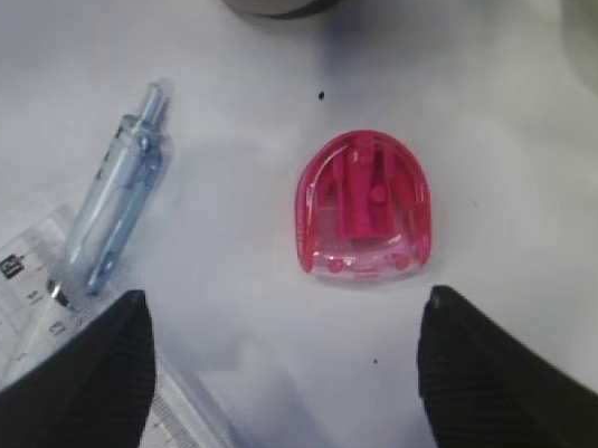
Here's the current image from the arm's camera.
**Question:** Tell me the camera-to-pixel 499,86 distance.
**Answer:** 17.6cm

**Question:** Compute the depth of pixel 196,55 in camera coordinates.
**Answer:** 16.6cm

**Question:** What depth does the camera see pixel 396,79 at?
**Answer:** 17.3cm

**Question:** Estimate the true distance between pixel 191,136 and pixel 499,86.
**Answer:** 9.9cm

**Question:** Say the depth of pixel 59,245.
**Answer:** 15.6cm

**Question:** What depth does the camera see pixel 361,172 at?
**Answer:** 15.2cm

